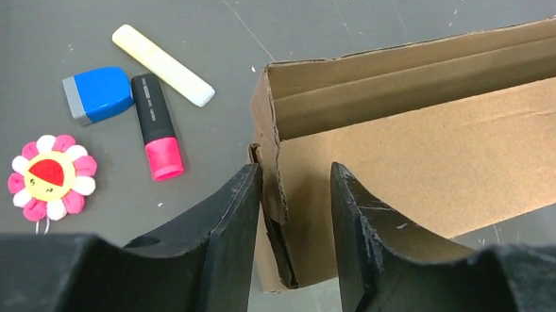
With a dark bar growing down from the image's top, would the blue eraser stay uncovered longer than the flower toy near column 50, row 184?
no
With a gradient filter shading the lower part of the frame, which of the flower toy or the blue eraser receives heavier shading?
the flower toy
